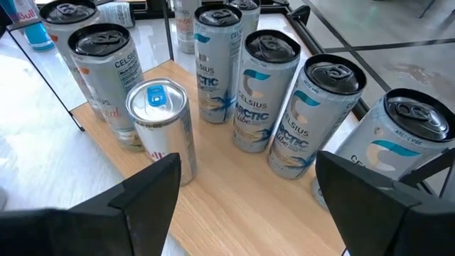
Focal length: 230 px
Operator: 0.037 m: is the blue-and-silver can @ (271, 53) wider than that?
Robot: yes
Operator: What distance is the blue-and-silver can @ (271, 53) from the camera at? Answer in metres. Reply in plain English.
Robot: Roughly 0.213 m.
